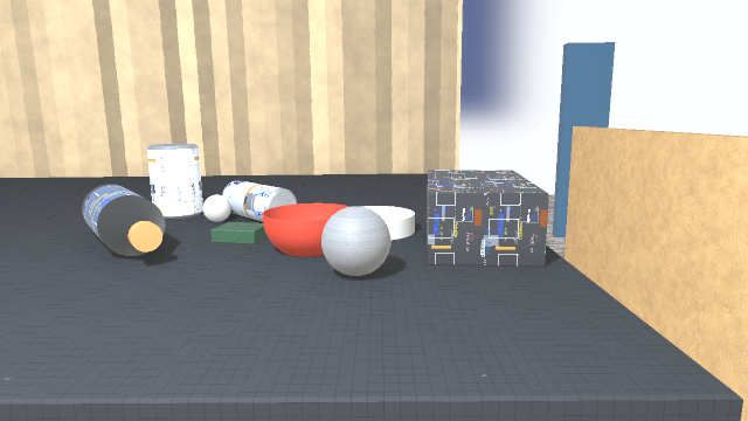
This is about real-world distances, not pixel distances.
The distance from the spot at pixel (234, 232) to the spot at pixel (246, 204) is 11.6cm.
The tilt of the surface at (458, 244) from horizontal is 90 degrees.
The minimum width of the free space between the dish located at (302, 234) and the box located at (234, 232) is 2.4cm.
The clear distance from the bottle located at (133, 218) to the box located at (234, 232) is 5.5cm.
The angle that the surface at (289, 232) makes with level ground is 82 degrees.
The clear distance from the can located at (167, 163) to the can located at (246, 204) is 3.9cm.
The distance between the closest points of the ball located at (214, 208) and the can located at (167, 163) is 4.1cm.
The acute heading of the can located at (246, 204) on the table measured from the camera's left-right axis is 47 degrees.
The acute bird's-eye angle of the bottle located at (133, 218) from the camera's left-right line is 53 degrees.
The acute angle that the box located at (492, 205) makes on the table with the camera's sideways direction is 84 degrees.
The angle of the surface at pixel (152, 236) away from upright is 0 degrees.
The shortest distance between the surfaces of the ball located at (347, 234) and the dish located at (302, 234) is 2.6cm.
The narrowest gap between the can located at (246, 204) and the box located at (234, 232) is 3.5cm.
